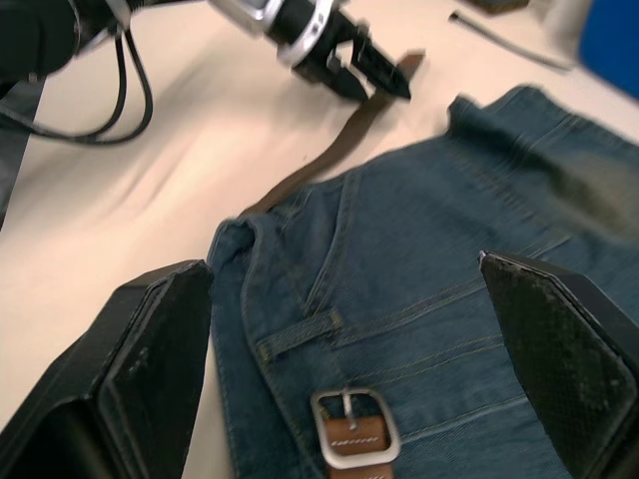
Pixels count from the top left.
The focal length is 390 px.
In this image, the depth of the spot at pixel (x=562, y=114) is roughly 390 millimeters.
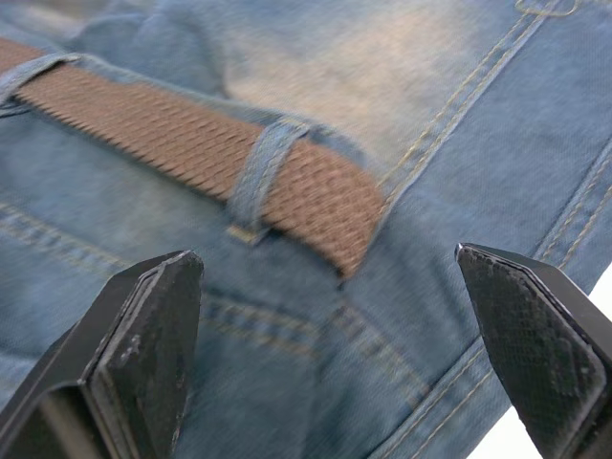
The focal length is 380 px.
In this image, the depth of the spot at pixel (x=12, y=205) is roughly 135 millimeters.
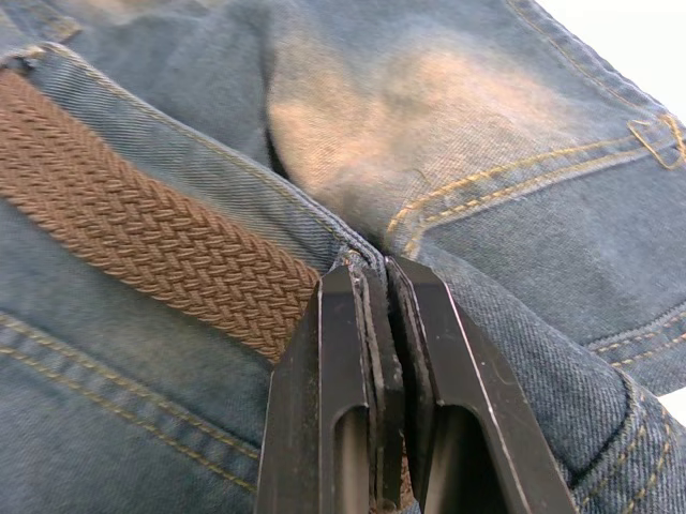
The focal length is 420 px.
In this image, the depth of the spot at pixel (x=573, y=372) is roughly 84 millimeters.
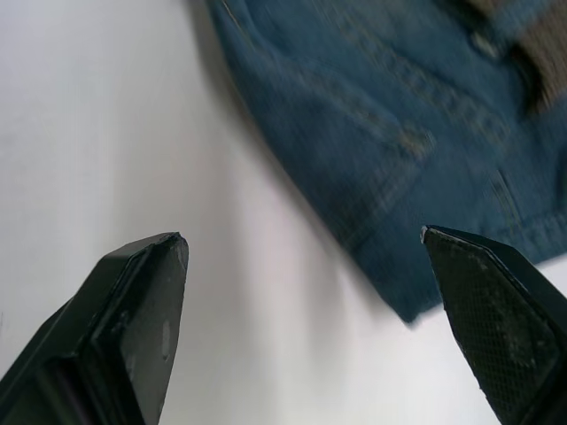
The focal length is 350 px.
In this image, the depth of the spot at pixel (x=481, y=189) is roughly 166 millimeters.
